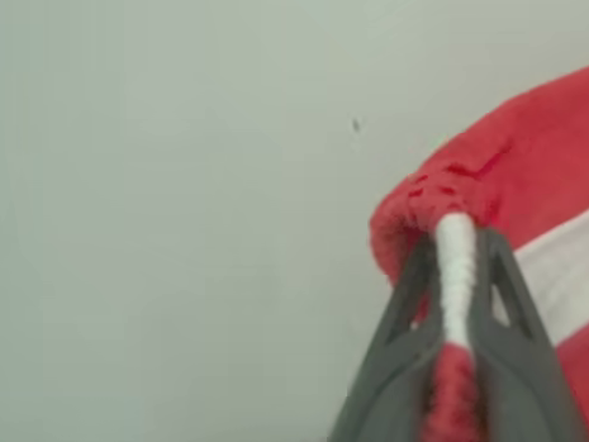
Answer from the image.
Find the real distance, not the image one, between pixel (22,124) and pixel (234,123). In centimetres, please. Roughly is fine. About 13 cm
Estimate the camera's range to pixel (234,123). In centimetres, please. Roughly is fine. About 45 cm
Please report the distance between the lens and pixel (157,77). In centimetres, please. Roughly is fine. About 43 cm
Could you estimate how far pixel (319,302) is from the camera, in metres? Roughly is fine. About 0.53 m
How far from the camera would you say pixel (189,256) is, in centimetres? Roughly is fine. About 49 cm
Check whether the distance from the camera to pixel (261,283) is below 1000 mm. Yes
